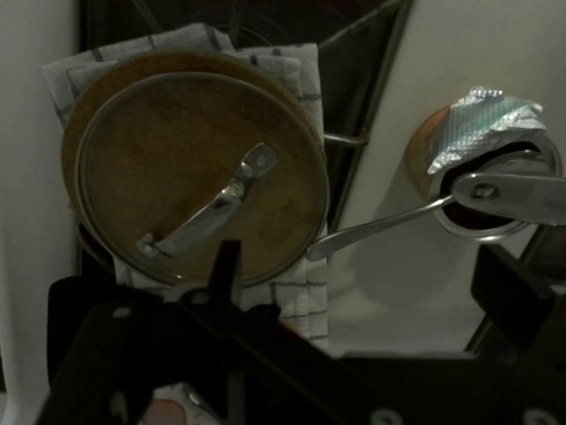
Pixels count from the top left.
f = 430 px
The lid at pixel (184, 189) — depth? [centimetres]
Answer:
29.4 cm.
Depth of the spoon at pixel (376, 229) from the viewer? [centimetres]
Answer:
31.3 cm.
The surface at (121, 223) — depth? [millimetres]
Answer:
303 mm.
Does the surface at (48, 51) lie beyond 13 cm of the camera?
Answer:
Yep.
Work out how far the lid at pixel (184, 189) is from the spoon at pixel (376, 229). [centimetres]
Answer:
13.9 cm.
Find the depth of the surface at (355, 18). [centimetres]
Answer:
30.1 cm.
